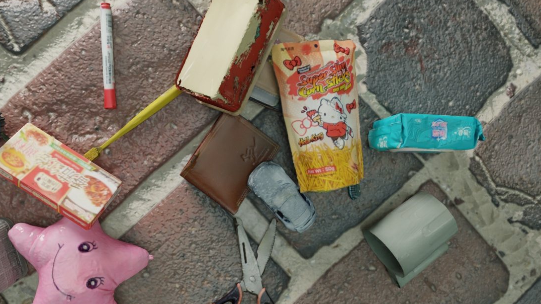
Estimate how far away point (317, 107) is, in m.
0.604
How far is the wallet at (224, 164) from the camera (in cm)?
65.3
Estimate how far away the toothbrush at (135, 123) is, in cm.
64.0
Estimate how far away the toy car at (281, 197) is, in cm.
65.2
